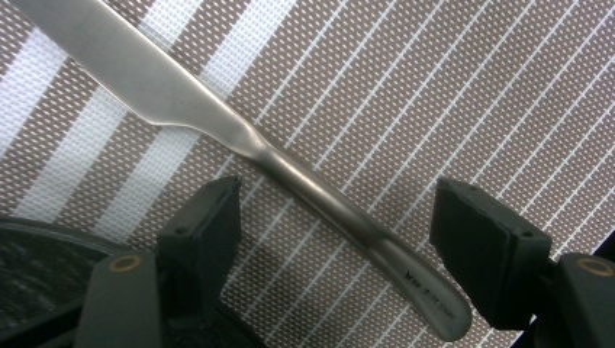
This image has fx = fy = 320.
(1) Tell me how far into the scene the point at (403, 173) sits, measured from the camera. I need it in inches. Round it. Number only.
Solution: 5
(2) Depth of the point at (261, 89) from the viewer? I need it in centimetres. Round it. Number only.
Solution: 11
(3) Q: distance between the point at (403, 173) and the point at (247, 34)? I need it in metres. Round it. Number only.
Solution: 0.07
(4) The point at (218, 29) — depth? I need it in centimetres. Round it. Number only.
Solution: 10
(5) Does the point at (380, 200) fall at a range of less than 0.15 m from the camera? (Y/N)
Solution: Y.
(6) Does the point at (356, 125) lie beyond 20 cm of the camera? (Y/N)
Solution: N.
